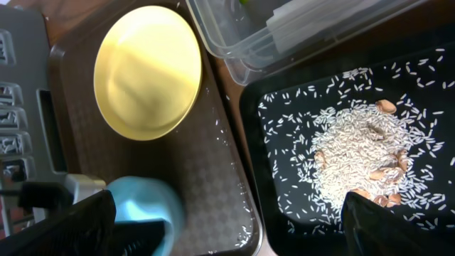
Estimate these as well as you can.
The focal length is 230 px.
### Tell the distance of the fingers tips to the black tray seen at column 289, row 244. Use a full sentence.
Measured at the fingertips, my distance to the black tray seen at column 289, row 244 is 198 millimeters.

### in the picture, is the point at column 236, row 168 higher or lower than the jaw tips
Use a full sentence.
The point at column 236, row 168 is higher in the picture.

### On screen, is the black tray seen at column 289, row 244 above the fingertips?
No.

